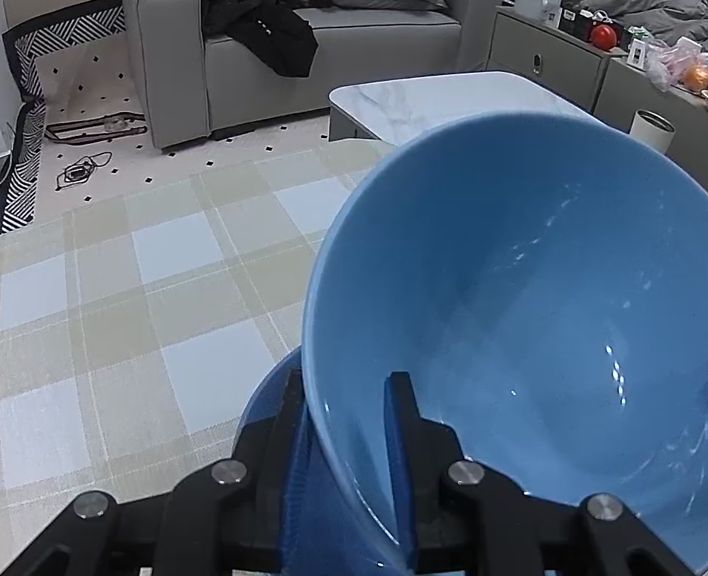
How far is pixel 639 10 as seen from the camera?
175.7 centimetres

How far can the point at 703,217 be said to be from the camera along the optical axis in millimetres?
178

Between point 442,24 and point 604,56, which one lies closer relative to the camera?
point 604,56

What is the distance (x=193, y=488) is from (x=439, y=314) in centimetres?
16.0

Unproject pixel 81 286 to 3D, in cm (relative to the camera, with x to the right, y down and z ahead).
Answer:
(-30.4, 0.1, 44.4)

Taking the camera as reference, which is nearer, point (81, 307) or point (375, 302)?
point (375, 302)

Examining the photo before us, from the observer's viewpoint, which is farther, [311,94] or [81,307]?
[311,94]

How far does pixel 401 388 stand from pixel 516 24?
6.115 feet

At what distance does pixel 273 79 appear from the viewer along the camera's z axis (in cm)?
162.4

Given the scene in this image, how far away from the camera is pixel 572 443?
0.20 metres

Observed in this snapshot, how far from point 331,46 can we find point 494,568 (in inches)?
73.40

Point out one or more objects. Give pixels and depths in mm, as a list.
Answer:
- grey sofa (337, 45): 1642 mm
- checked table (70, 357): 381 mm

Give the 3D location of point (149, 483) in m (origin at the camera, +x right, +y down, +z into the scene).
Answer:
(-0.161, 0.156, 0.311)

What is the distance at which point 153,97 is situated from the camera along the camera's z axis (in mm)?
1451

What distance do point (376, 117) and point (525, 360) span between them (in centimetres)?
87.8

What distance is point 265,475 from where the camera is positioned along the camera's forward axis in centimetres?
8.3

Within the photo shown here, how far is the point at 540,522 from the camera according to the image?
7.3 cm

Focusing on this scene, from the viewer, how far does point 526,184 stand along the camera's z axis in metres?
0.21
